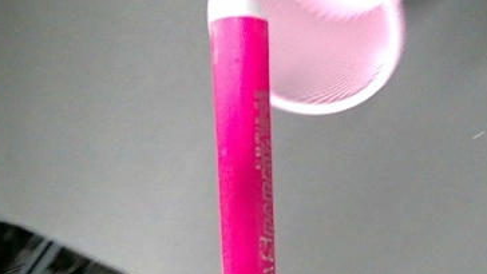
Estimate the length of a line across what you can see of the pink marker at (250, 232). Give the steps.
Physical size ≈ 1.4 cm
Edge pixels: (221, 234), (273, 232)
Apparent size = √((273 - 221)² + (234 - 232)²) = 52 px
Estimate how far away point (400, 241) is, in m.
0.472
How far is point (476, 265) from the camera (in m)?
0.467
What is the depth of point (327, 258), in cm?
52.2
